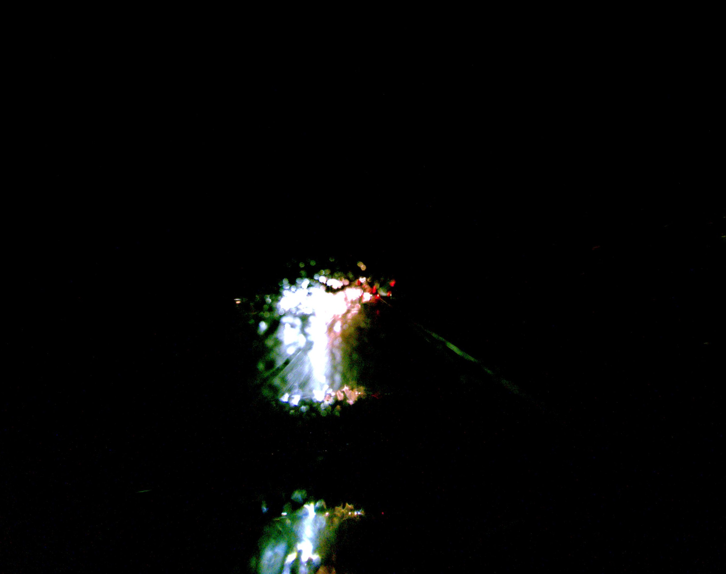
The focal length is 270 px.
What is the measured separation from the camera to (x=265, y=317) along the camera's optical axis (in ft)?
47.0

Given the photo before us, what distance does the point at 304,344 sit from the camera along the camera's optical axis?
7.04 metres

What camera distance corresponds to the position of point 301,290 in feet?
51.8

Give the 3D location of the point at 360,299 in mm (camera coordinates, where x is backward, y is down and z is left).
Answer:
(-22609, 1137, 635)

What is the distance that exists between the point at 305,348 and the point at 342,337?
157cm

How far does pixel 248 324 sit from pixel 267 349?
502 cm

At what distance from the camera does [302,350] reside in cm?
656

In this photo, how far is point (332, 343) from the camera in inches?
293

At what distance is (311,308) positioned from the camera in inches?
623

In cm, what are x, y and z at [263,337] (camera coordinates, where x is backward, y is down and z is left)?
(-827, 158, 317)

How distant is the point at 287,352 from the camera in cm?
654

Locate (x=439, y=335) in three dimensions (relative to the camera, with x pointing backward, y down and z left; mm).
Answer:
(-8060, 1476, -2119)

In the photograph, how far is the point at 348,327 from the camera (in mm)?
10207

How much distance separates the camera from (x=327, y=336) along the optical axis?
847 cm
